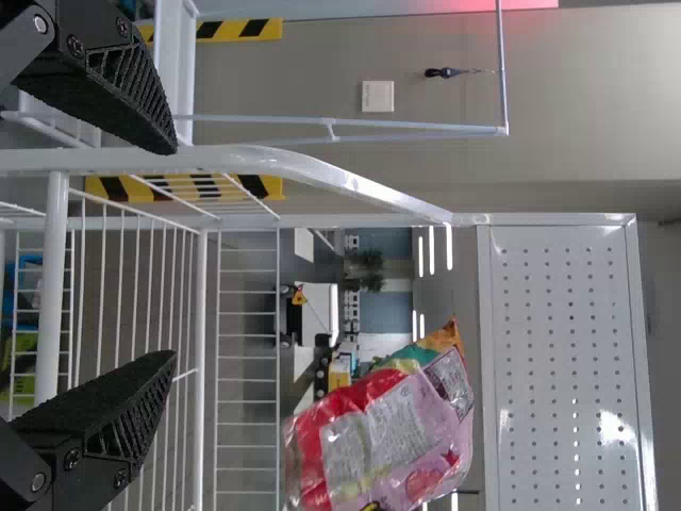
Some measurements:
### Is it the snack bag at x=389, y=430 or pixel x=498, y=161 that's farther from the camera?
Pixel x=498, y=161.

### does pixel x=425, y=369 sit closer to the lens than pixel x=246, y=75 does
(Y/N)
Y.

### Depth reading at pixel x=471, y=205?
1.86 metres.

